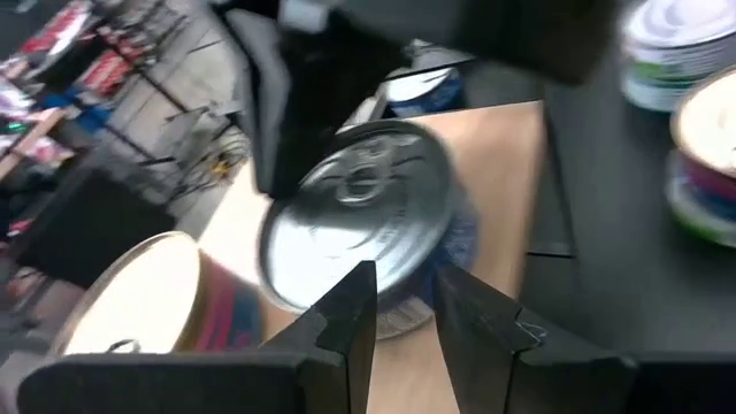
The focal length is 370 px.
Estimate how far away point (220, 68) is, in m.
3.42
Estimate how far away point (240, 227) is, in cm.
22.6
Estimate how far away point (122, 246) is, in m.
2.09
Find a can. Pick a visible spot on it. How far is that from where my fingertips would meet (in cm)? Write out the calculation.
Where the fingertips would meet: pixel (405, 275), depth ≈ 11.0 cm
Can: pixel (167, 304), depth ≈ 14.9 cm
Forward = object depth - fingertip depth = 14.9 - 11.0 = 3.9 cm
Right of the fingertips ≈ -9.2 cm
Down from the fingertips ≈ 1.9 cm
Straight-line distance = √(forward² + right² + down²) = √(3.9² + (-9.2)² + 1.9²) = 10.2 cm
